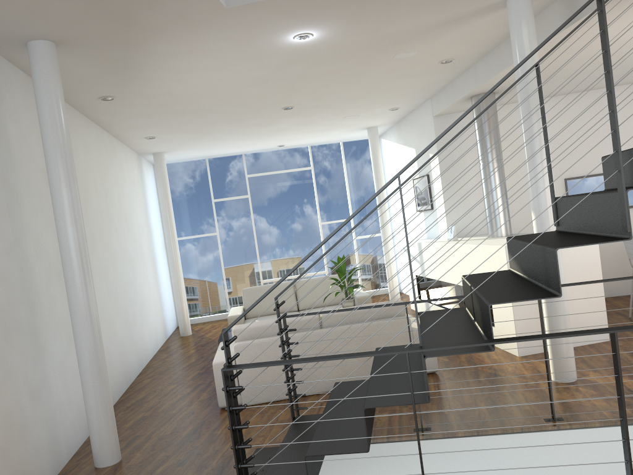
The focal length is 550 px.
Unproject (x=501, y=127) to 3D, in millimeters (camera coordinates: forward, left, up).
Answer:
(5929, -2003, 1349)

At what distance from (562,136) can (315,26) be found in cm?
361

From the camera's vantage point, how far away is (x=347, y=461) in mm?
2999

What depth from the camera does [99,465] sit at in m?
3.11

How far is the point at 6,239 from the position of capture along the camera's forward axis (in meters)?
2.88

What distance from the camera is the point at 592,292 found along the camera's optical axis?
13.8 feet

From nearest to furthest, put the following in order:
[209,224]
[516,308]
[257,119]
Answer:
1. [516,308]
2. [257,119]
3. [209,224]

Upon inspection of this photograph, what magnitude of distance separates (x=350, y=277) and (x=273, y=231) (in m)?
3.21

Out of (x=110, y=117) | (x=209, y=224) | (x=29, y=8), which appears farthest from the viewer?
(x=209, y=224)

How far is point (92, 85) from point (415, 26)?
2298mm

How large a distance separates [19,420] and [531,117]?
332 cm

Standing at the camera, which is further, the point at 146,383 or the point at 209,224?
the point at 209,224

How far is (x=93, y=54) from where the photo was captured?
3.32 metres

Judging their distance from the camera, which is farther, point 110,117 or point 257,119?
point 257,119

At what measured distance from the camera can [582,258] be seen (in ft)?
13.7

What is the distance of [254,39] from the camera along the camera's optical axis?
3.46 meters

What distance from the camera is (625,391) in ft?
10.4

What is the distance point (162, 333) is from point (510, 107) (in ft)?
16.0

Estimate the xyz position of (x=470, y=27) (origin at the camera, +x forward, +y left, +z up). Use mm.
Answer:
(3810, -1072, 1559)

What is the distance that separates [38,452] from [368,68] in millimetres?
3554

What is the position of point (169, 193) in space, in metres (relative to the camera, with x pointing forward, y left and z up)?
(7.11, 1.91, 0.76)

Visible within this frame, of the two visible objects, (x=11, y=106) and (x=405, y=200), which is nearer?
(x=11, y=106)

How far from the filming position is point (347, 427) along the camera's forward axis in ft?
7.54
